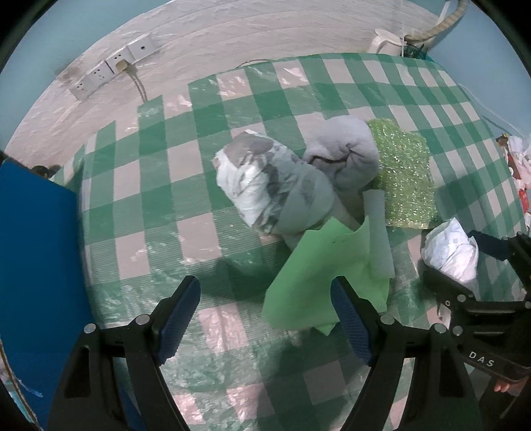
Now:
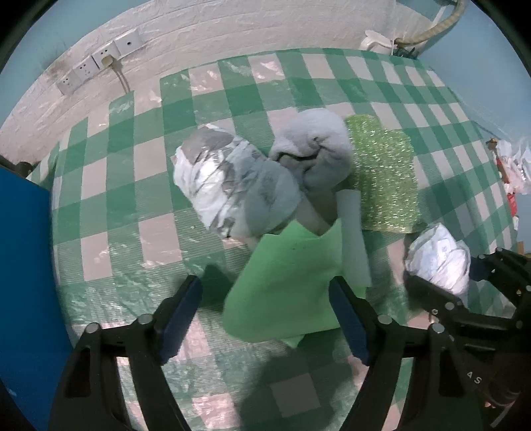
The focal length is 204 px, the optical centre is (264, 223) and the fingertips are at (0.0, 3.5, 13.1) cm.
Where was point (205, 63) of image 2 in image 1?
[231, 69]
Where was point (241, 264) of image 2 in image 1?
[279, 259]
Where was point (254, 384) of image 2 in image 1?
[287, 373]
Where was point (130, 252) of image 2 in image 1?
[169, 250]
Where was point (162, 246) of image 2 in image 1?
[201, 244]
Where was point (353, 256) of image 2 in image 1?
[378, 249]
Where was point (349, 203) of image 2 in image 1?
[375, 201]
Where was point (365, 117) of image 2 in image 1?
[385, 121]
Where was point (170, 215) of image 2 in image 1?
[209, 215]
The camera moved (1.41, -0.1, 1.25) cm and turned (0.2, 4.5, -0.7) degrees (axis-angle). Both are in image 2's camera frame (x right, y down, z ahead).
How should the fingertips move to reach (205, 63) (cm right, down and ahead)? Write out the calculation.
Match in image 1: (231, 69)
Lens distortion: too large to triangulate
Estimated depth ≈ 14.9 cm
Right of the camera ≈ -5.8 cm
Down from the camera ≈ -15.7 cm
From the fingertips = (right, down, depth) − fingertips = (-5.8, -15.7, 14.9) − (0.0, 3.5, 13.1) = (-5.8, -19.2, 1.8) cm
Is that point where the fingertips would close? no
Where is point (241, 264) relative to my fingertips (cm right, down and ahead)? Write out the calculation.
Match in image 1: (279, 259)
Lens distortion: small
With the camera's turn undone = (279, 259) rotated by (-0.2, -4.5, 0.7) degrees = (263, 260)
Parallax in x = 263 − 241 = 22 px
Pixels from centre = 263 − 264 = -1 px
Depth = (focal length × move right − pixels from centre × move ahead) ÷ parallax = (204 × 1.41 − (-1) × 1.25) ÷ 22 = (287.64 − (-1.25)) ÷ 22 = 288.89 ÷ 22 = 13.1 cm
Right of the camera = (x − centre x) × depth ÷ focal length = (241 − 264) × 13.1 ÷ 204 = -1.5 cm
Down from the camera = (y − centre y) × depth ÷ focal length = (264 − 223) × 13.1 ÷ 204 = 2.6 cm
From the fingertips = (right, down, depth) − fingertips = (-1.5, 2.6, 13.1) − (0.0, 3.5, 13.1) = (-1.5, -0.9, 0.0) cm
Is that point where the fingertips would close? yes
